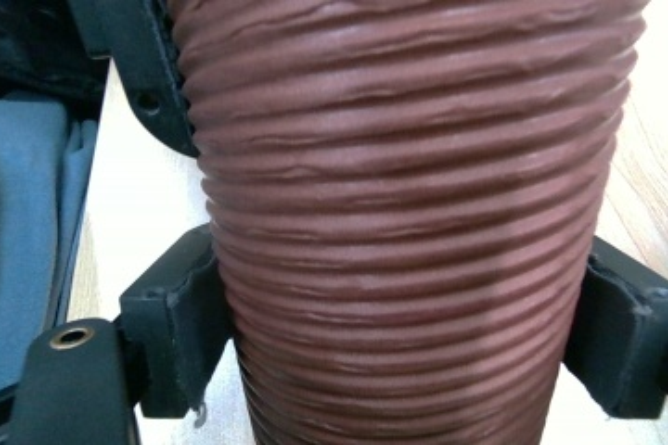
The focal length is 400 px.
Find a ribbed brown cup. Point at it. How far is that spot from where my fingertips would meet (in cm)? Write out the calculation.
Where the fingertips would meet: pixel (381, 245), depth ≈ 11.2 cm
Ribbed brown cup: pixel (407, 121), depth ≈ 4.5 cm
Forward = object depth − fingertip depth = 4.5 − 11.2 = -6.7 cm
Right of the fingertips ≈ -0.2 cm
Down from the fingertips ≈ -1.8 cm
Total distance = √(forward² + right² + down²) = √((-6.7)² + (-0.2)² + (-1.8)²) = 6.9 cm
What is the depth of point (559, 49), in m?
0.045
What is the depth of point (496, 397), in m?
0.063
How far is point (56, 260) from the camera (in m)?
0.182
